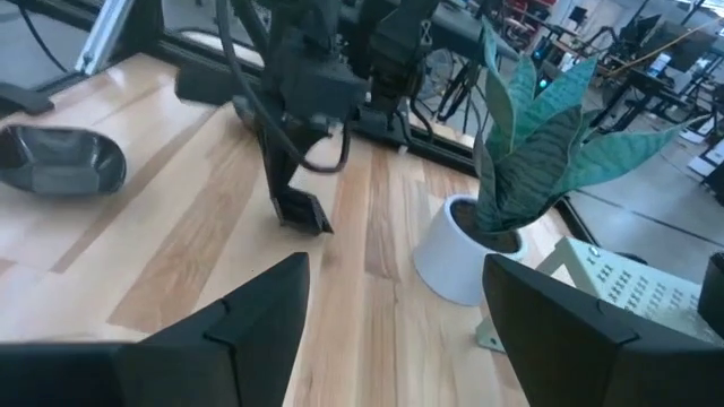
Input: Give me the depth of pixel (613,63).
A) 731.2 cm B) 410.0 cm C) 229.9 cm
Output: B)
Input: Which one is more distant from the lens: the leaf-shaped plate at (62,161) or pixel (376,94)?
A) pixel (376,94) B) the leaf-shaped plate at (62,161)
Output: A)
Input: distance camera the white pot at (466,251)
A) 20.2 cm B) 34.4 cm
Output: B)
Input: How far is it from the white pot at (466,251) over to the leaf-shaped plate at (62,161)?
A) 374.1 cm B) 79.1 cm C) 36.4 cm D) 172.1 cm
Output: C)
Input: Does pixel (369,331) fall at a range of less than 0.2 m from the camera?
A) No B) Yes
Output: A)
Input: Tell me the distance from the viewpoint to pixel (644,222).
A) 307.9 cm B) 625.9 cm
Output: A)
